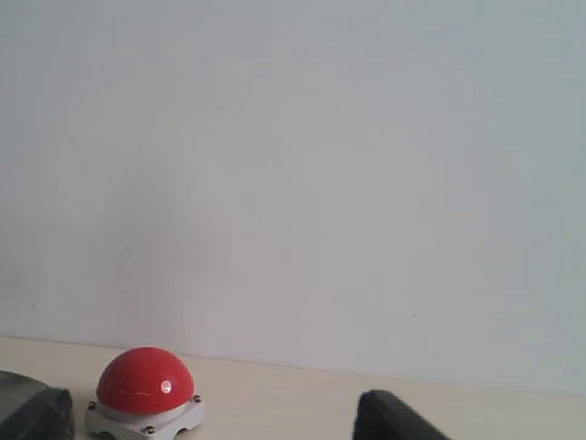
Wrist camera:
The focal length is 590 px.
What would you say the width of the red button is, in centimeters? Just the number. 8.4
